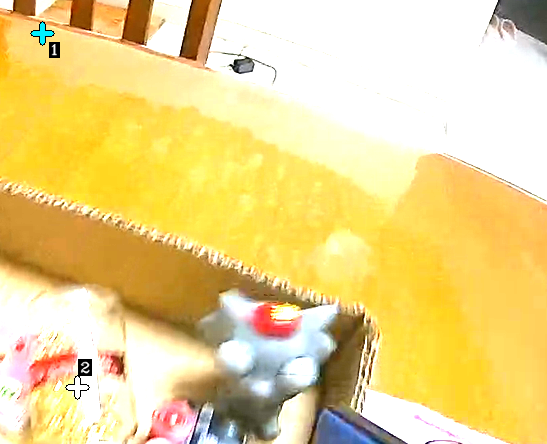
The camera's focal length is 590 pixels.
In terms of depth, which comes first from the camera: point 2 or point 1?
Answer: point 2
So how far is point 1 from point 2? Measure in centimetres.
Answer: 40.3
